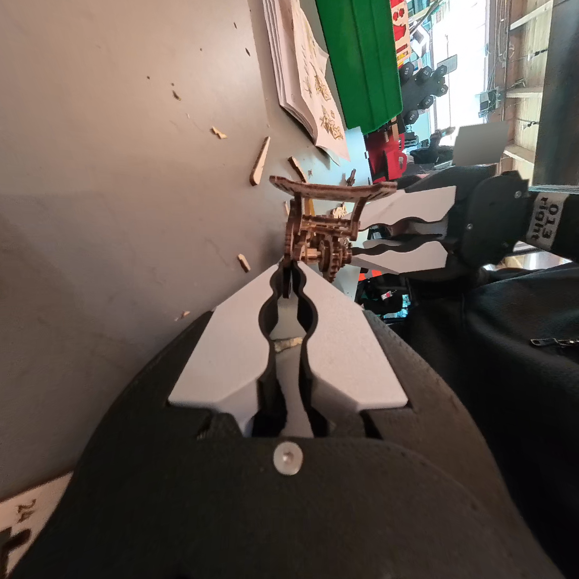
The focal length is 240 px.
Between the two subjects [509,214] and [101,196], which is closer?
[101,196]

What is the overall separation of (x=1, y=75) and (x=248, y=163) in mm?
114

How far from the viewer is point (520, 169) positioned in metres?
4.566

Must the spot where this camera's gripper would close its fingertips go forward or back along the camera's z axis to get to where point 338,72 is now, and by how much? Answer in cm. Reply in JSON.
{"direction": "forward", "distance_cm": 28.0}

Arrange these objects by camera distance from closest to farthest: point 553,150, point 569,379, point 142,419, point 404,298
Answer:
point 142,419, point 569,379, point 404,298, point 553,150

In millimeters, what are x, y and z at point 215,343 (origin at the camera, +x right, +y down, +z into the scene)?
(-25, 18, 80)

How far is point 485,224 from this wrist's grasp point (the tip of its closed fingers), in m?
0.170

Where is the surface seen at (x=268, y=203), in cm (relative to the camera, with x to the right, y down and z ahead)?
(-1.6, -6.4, 18.1)

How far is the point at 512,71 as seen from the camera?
15.885 ft

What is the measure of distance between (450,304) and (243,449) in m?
0.308

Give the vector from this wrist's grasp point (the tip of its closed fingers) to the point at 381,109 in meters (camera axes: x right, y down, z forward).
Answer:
(0.170, -0.316, 0.296)

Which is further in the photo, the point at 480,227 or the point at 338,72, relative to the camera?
the point at 338,72

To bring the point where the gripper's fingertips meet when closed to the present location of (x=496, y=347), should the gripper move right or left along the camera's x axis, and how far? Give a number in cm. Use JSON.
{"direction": "right", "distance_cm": 17.7}

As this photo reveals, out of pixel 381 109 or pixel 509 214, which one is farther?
pixel 381 109

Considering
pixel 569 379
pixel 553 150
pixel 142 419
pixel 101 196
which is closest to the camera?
pixel 142 419

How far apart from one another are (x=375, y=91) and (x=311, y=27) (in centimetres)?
15.1

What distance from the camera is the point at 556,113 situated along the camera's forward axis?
298.7 cm

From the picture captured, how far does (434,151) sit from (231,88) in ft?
9.899

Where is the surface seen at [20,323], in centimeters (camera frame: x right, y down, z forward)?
(-6.9, 0.9, 6.2)

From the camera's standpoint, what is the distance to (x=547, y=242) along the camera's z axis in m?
0.177

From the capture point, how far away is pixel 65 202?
0.074 meters

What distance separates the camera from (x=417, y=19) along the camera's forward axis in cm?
442.0

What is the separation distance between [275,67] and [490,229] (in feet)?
0.760

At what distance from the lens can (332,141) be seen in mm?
321

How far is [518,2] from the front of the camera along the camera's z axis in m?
4.236

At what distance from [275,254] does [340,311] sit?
0.098 m

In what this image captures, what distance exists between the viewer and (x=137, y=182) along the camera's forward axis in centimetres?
9.4
